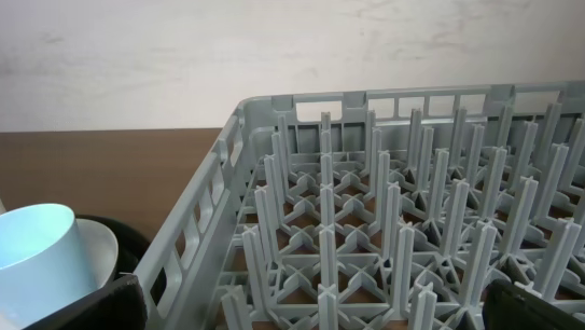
### Relative to the camera, is the surface at 247,59 nearer than the surface at 532,210?
A) Yes
B) No
B)

### If I'm looking through this camera, how far away is the surface at 507,141?
A) 452mm
B) 650mm
C) 315mm
D) 219mm
A)

### What depth would a depth sensor at the camera report for the surface at 315,60?
A) 1065mm
B) 578mm
B)

### Measure how far the surface at 291,60 and the surface at 488,180 are from each other.
A) 372mm
B) 209mm
C) 665mm
D) 1187mm
A)

### does the surface at 291,60 sit closer to the lens than the surface at 488,180 does
A) No
B) Yes
A)

